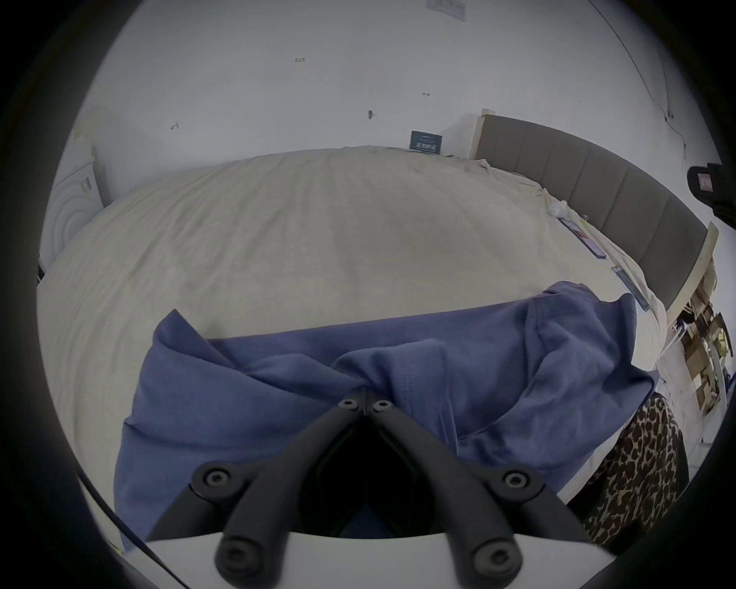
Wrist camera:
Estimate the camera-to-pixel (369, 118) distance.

roughly 81.0 cm

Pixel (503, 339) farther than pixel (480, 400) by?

roughly 2.5 cm

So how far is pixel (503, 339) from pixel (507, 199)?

roughly 48.8 cm

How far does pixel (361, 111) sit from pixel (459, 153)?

roughly 59.7 cm

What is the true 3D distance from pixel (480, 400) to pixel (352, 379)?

roughly 8.7 cm

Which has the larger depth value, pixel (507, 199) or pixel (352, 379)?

pixel (507, 199)

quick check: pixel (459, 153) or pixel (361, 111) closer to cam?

pixel (361, 111)

